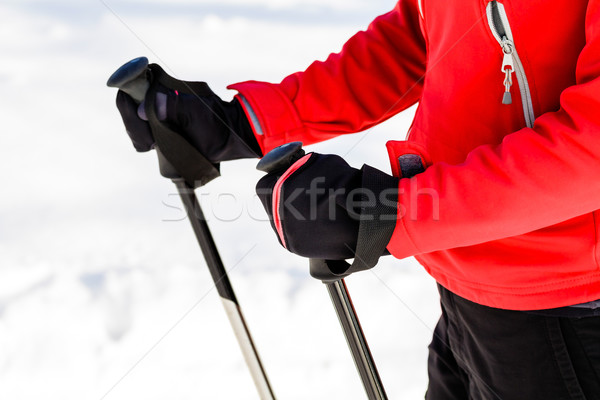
What's the z-distance of the silver zipper pull from the camera? Measure in mm.
Approximately 711 mm
What depth would a depth sensor at the camera report for the black glove at (194, 124)? Measure in mm.
Approximately 942 mm
Camera-to-glove with pink trim at (331, 208) range? Measure in mm.
Approximately 711 mm
How far away from the viewer does the pole grip at (137, 92) sit? Measure in mm.
Approximately 912 mm
What depth does the camera see the jacket cuff at (405, 171) at? Measure in mm.
Approximately 731 mm
The surface at (592, 227) is how far from the camera? Measure in mm.
Approximately 709 mm
Estimate the extra distance from the camera to the surface at (353, 71) compared with the surface at (518, 57). Measure in mm.
Approximately 257 mm
